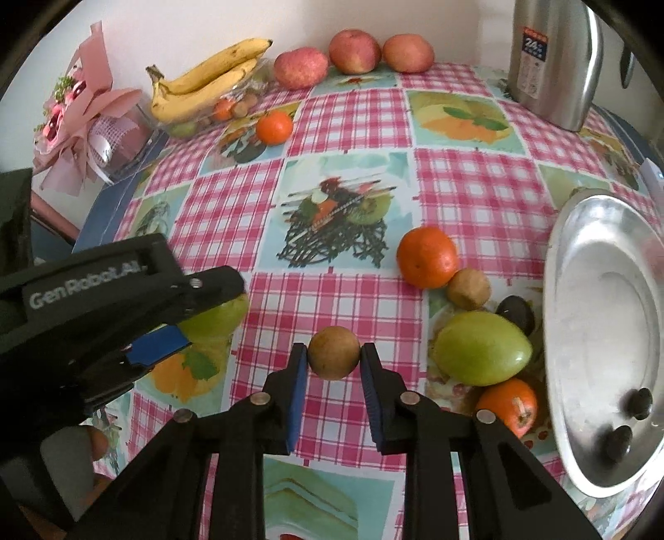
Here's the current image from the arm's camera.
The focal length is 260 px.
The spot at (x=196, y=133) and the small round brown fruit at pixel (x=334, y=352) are 40.0 cm apart.
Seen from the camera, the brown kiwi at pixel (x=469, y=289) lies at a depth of 12.5 cm.
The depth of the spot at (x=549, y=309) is 9.6 cm.
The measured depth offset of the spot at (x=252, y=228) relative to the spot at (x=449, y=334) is 8.7 cm.
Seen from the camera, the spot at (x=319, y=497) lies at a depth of 11.7 cm.
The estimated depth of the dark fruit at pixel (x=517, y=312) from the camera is 11.4 cm.
